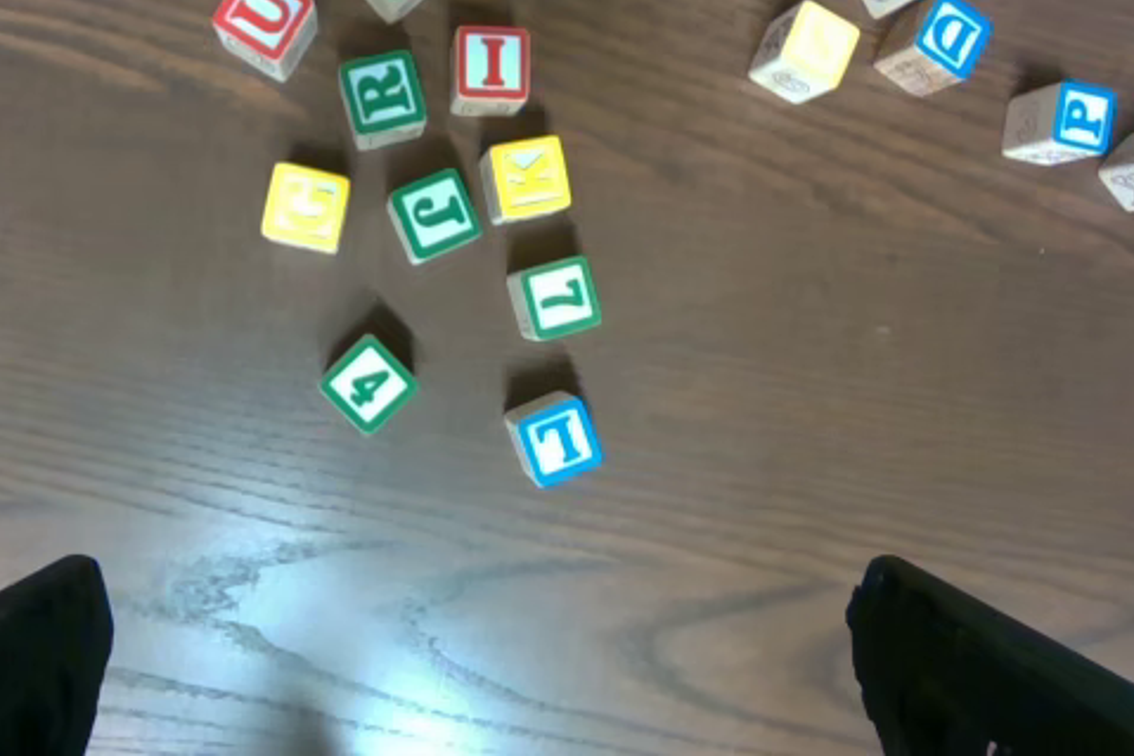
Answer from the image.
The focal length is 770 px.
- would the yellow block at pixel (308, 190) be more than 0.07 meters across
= No.
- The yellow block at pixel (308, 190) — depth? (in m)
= 0.308
